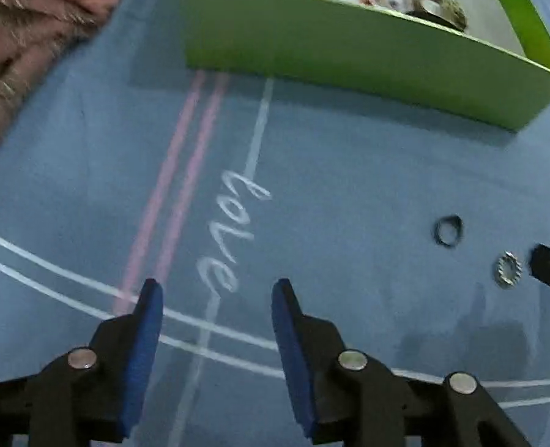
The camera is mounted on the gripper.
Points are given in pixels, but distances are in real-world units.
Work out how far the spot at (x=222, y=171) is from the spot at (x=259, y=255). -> 5.2 cm.
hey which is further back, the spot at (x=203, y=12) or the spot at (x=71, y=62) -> The spot at (x=71, y=62).
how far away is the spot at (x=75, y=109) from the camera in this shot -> 20.8 cm.
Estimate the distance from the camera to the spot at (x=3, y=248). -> 17.4 cm.
